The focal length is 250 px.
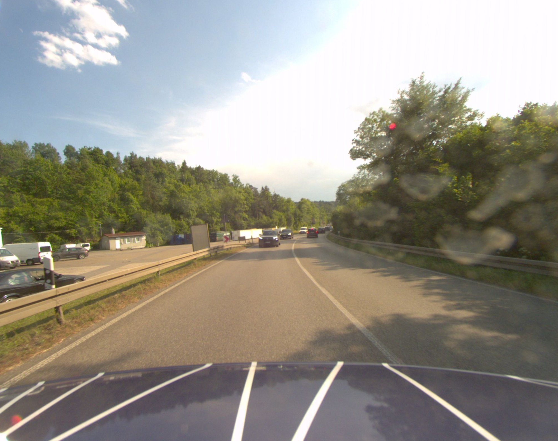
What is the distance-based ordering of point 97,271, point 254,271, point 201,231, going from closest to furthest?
point 254,271 → point 201,231 → point 97,271

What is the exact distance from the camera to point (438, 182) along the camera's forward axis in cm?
1331

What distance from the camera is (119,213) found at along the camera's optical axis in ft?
206

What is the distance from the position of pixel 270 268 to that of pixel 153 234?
6081 centimetres

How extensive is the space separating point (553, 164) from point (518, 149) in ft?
4.83

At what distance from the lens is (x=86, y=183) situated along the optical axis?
62.2 metres

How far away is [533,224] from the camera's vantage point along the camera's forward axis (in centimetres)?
926

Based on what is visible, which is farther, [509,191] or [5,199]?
[5,199]

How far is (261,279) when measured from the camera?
28.7ft

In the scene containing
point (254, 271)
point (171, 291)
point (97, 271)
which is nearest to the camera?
point (171, 291)

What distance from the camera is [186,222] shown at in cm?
7181

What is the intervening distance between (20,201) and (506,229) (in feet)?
248

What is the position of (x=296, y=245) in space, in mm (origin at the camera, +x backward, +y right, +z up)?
(-26129, 1520, -2595)

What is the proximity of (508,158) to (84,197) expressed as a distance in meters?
76.5

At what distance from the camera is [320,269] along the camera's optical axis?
10511mm

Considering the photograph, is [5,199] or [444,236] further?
[5,199]

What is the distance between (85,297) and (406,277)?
29.6ft

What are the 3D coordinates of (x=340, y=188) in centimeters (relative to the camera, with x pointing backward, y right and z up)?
(-7788, 1734, 908)

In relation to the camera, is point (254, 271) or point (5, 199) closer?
point (254, 271)

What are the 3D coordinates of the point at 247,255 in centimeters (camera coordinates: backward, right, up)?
(-1716, -228, -242)

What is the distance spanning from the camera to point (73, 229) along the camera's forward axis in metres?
51.7

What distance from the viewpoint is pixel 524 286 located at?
6525 millimetres

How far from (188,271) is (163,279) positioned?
6.84 feet
